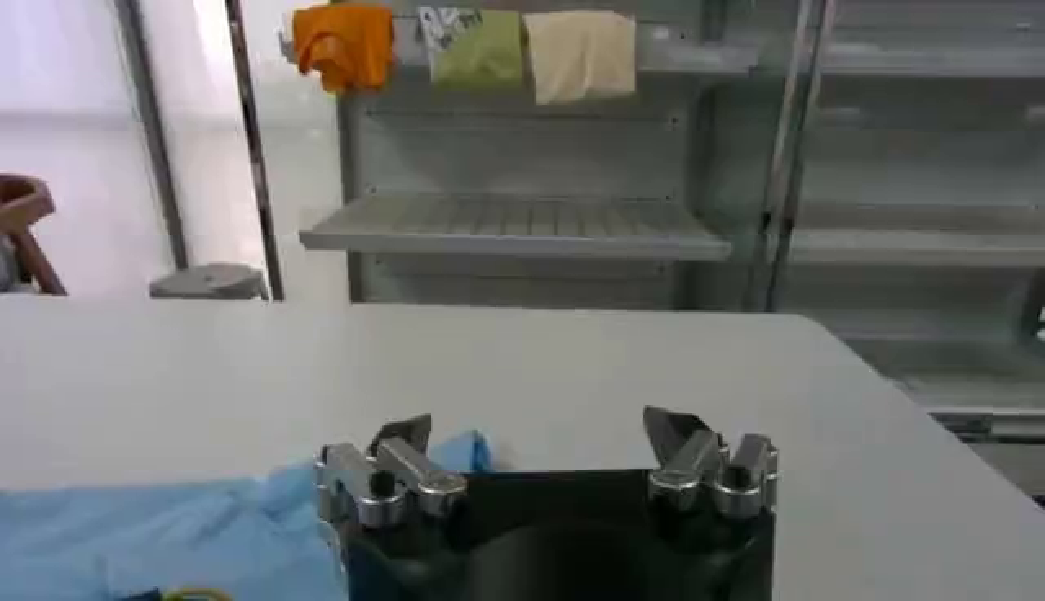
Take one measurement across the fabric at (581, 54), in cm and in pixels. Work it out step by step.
Real size ≈ 18.8 cm
Edges: (532, 60), (634, 49)
Size in pixels = √((634 - 532)² + (60 - 49)²) = 103 px
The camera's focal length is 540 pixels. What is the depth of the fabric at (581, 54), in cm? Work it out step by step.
Depth = focal length × real size / size in pixels = 540 × 18.8 / 103 = 98.6 cm
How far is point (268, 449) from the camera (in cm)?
36.6
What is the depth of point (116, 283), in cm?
186.5
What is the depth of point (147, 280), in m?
1.85
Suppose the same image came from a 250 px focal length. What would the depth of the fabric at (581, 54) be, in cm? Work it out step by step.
Depth = focal length × real size / size in pixels = 250 × 18.8 / 103 = 45.6 cm
